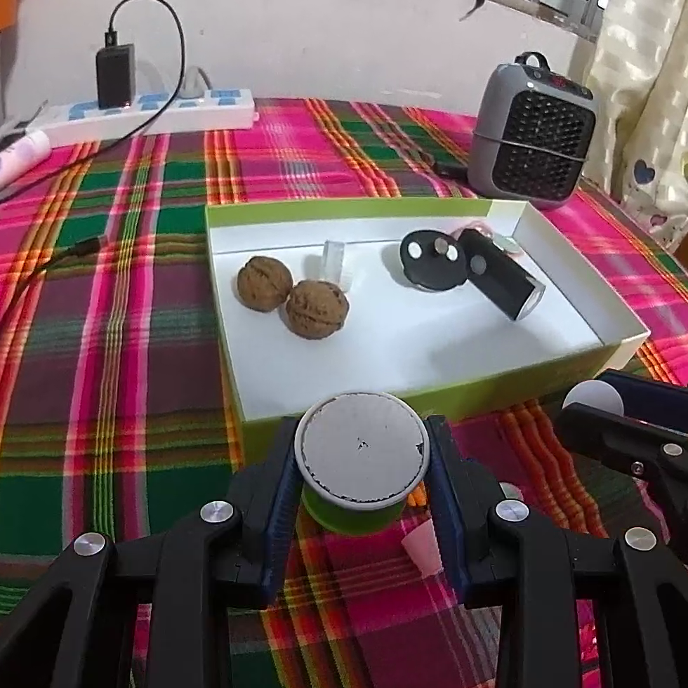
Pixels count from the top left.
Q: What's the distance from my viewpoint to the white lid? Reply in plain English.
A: 4.1 in.
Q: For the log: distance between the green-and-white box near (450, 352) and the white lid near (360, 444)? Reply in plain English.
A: They're about 5.4 in apart.
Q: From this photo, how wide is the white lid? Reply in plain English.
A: Around 1.3 in, I'd say.
